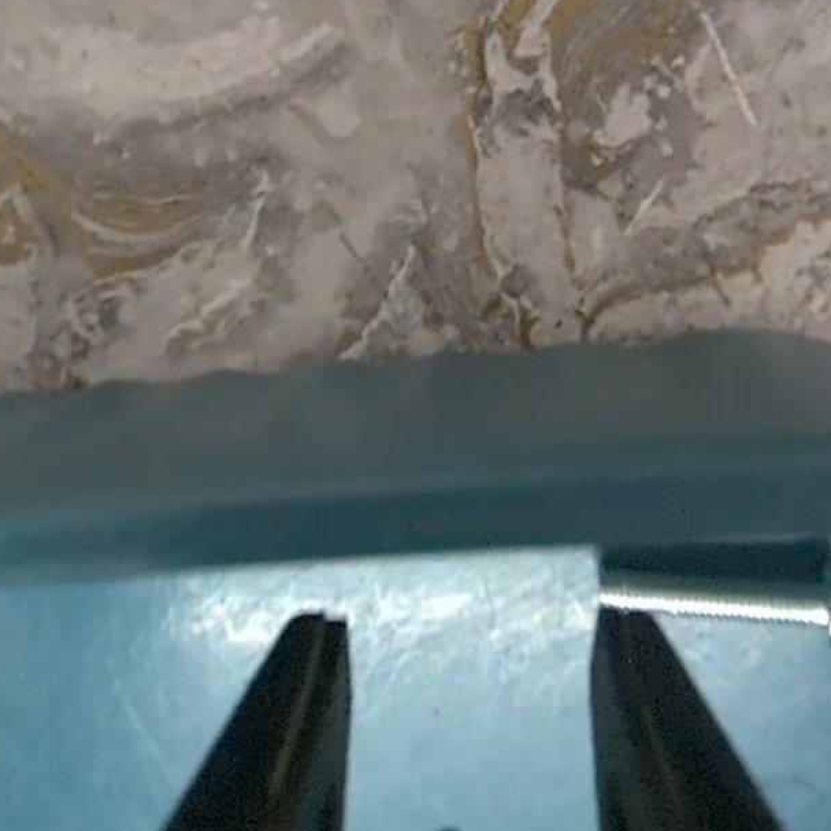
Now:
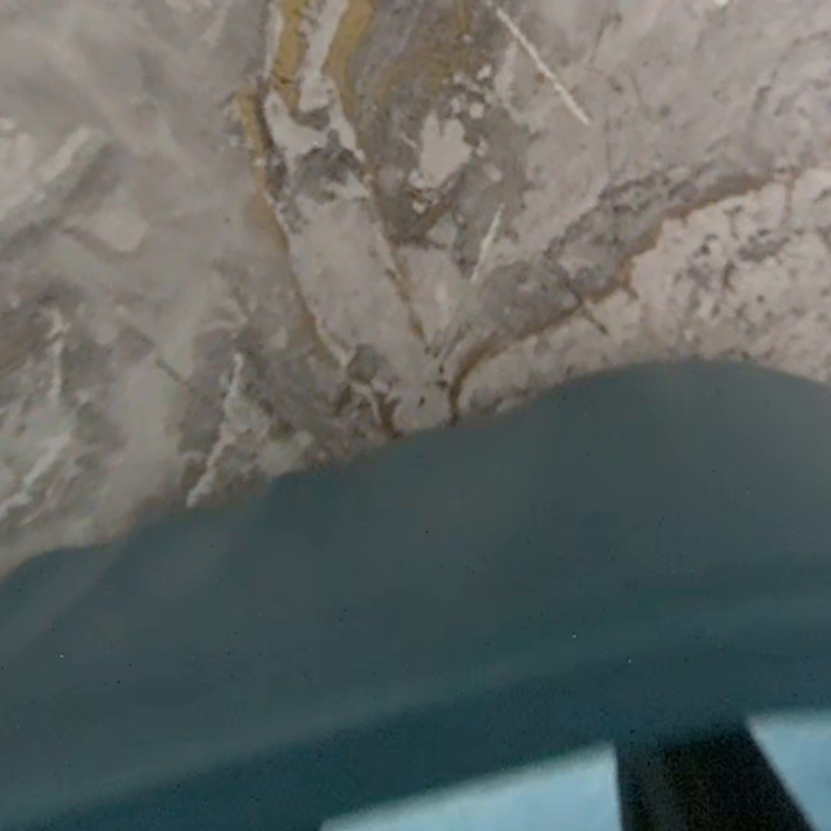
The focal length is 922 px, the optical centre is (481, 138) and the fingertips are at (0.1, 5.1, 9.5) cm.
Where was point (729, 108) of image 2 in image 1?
out of view
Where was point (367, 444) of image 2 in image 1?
[503, 348]
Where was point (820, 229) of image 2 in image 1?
out of view
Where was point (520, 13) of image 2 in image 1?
[720, 19]
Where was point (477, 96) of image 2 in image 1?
[667, 80]
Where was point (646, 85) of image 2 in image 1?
[811, 105]
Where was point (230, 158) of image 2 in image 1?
[446, 80]
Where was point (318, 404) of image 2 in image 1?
[469, 305]
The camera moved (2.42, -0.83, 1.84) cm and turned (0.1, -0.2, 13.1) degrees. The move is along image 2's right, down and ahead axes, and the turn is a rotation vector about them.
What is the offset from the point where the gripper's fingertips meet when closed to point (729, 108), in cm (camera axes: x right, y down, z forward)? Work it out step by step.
Match in image 1: out of view, so can't triangulate
Depth by eye ≈ 10.6 cm
Right of the camera = (x - centre x) · depth / focal length = (729 - 481) · 10.6 / 922 = 2.9 cm
Down from the camera = (y - centre y) · depth / focal length = (108 - 138) · 10.6 / 922 = -0.3 cm
From the fingertips = (right, down, depth) - fingertips = (2.9, -0.3, 10.6) - (0.1, 5.1, 9.5) = (2.8, -5.4, 1.1) cm
Is that point where the fingertips would close? no
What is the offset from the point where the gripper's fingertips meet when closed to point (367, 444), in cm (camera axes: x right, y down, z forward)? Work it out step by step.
Match in image 1: (503, 348)
Lens distortion: small
Corrected for the turn = (503, 348) rotated by (-0.1, 0.2, -13.1) degrees = (553, 339)
Disparity in x = 553 - 367 = 186 px
Pixels from centre = 553 - 481 = 72 px
Depth = (focal length · move right - pixels from centre · move ahead) / disparity = (922 · 2.42 - 72 · 1.84) / 186 = (2231.24 - 132.48) / 186 = 2098.76 / 186 = 11.3 cm
Right of the camera ≈ -1.4 cm
Down from the camera ≈ 3.5 cm
From the fingertips = (right, down, depth) - fingertips = (-1.4, 3.5, 11.3) - (0.1, 5.1, 9.5) = (-1.5, -1.6, 1.8) cm
Is that point where the fingertips would close? no
